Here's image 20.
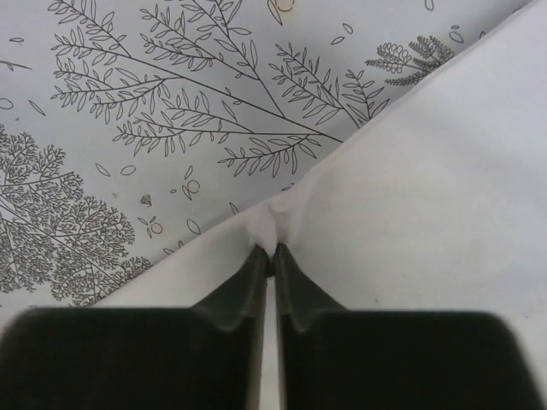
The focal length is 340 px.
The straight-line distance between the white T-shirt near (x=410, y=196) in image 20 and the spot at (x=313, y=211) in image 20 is 4.1cm.
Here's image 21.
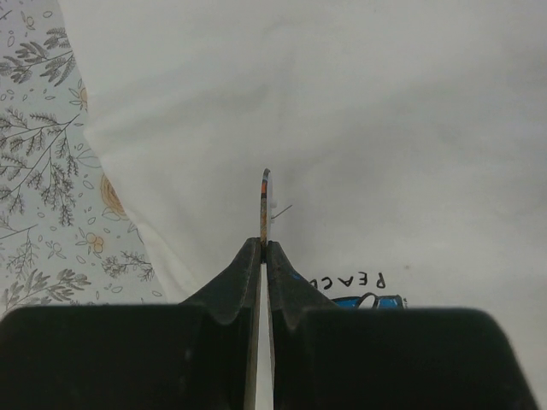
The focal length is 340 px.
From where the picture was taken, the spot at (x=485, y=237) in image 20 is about 14.4cm away.
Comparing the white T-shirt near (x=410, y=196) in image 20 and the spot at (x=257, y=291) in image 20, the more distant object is the white T-shirt near (x=410, y=196) in image 20.
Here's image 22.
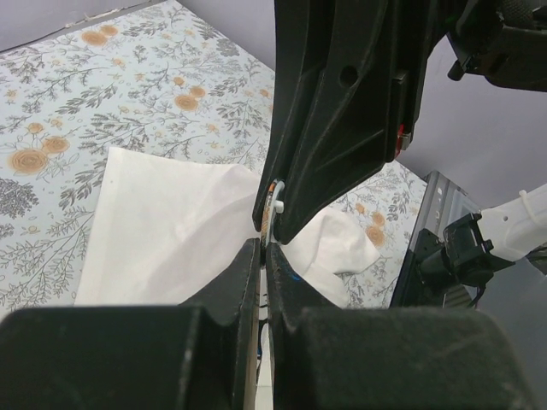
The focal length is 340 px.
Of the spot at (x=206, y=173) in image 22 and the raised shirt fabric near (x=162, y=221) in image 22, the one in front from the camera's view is the raised shirt fabric near (x=162, y=221) in image 22.
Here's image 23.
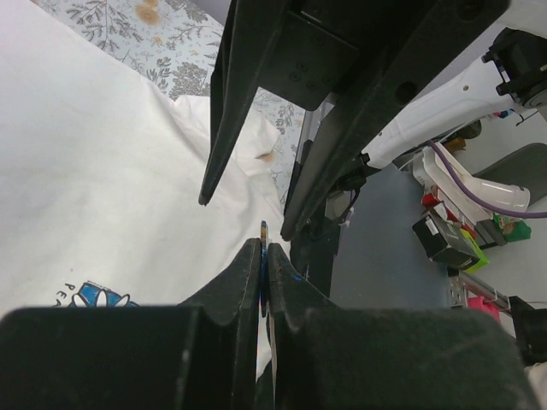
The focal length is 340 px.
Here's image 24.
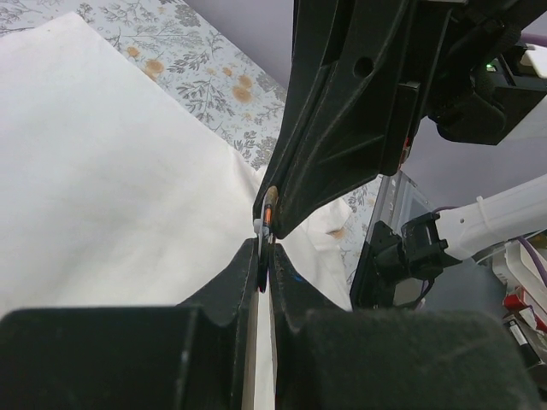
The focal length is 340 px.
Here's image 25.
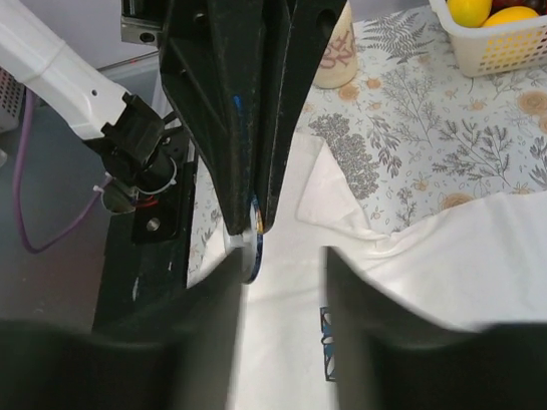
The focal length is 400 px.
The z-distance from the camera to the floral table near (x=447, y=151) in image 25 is 48.4cm.
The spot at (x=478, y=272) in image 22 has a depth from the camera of 46.6cm.
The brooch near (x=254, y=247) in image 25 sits 14.9cm from the camera.
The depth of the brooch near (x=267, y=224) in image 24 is 14.3cm.
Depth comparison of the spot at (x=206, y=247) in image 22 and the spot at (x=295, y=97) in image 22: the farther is the spot at (x=206, y=247) in image 22.
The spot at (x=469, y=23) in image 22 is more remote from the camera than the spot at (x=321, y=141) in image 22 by 5.3cm.
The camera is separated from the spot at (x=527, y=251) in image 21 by 18.1cm.
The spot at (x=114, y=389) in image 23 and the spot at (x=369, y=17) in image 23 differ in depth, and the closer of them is the spot at (x=114, y=389) in image 23.
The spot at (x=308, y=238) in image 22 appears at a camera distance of 51.8cm.
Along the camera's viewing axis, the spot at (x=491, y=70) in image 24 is 23.2cm out.
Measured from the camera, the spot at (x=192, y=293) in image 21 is 24.5cm away.
